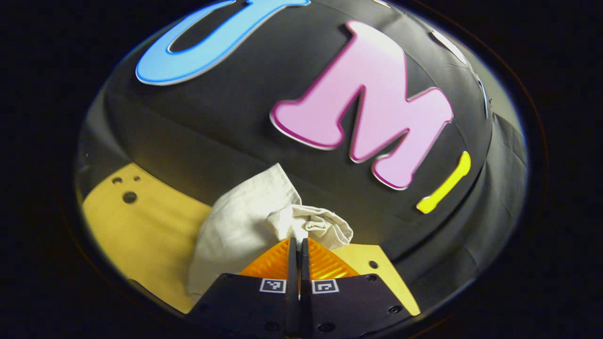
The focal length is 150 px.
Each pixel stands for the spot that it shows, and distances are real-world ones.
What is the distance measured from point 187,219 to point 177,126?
0.897 ft

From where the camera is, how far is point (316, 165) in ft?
0.874

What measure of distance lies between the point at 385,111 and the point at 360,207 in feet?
0.847

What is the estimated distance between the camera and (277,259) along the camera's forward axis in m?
0.094

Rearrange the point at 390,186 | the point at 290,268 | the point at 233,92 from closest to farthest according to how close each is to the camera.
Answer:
the point at 290,268
the point at 233,92
the point at 390,186

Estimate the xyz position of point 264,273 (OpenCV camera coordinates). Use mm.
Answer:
(-24, 74, 74)

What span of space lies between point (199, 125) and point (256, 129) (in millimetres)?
106

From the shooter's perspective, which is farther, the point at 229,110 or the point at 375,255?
the point at 375,255

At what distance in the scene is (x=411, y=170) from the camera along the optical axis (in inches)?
11.31

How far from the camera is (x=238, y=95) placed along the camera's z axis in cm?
18.3

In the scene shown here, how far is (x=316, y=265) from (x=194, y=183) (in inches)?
13.67

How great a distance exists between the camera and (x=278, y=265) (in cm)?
8.6

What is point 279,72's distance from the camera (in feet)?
0.561

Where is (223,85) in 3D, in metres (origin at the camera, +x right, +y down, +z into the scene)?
(-0.117, -0.147, 0.169)

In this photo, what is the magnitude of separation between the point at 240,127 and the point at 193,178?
19.7cm

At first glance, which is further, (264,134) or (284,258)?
(264,134)

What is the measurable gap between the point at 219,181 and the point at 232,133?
13.3 cm

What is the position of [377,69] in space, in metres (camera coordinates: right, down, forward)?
(0.122, -0.187, 0.165)

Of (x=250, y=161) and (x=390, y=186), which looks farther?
(x=390, y=186)

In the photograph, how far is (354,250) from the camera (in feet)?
1.673

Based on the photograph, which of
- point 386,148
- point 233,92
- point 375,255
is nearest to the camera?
point 233,92

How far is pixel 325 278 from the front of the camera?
0.070 m

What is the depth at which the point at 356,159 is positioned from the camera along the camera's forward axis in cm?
26.2
